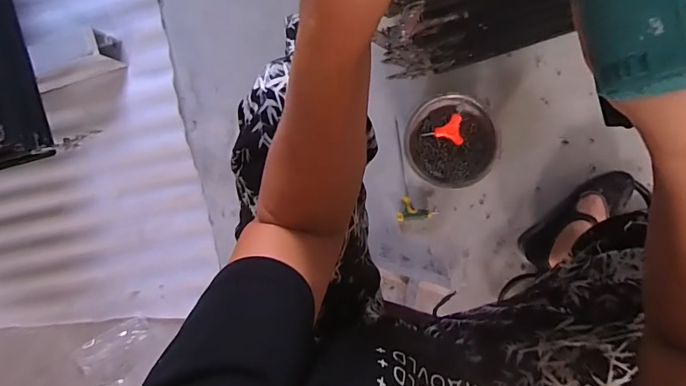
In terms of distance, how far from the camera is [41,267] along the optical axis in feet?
3.34

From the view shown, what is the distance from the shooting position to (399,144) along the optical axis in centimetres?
90.5

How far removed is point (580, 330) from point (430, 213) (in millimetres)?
478

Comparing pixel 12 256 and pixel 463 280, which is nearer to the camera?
pixel 463 280

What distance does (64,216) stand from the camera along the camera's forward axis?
1014 mm

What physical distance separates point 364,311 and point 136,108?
2.383 feet

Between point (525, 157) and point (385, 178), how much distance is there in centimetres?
28.5

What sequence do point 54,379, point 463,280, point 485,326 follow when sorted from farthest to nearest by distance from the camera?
point 54,379, point 463,280, point 485,326

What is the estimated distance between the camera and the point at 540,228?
2.795ft

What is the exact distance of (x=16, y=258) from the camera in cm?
101.4

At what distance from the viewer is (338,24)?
0.683ft

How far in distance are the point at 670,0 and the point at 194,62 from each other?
36.68 inches

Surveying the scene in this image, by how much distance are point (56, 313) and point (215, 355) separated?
972mm

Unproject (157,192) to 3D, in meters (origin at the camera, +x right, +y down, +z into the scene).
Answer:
(-0.439, -0.001, 1.039)

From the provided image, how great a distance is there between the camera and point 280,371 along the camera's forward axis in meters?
0.25

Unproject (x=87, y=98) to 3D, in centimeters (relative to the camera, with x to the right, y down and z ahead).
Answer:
(-59.7, -22.2, 102.5)

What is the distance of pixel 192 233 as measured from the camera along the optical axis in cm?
98.9

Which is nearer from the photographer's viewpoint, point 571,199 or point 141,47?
point 571,199

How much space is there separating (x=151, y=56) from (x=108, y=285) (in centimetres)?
53.4

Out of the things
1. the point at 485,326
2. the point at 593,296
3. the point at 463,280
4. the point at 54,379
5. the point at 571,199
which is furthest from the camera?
the point at 54,379

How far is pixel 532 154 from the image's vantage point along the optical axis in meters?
0.88

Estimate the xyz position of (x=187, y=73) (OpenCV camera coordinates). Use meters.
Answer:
(-0.332, -0.255, 0.935)

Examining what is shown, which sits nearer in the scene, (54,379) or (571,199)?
(571,199)
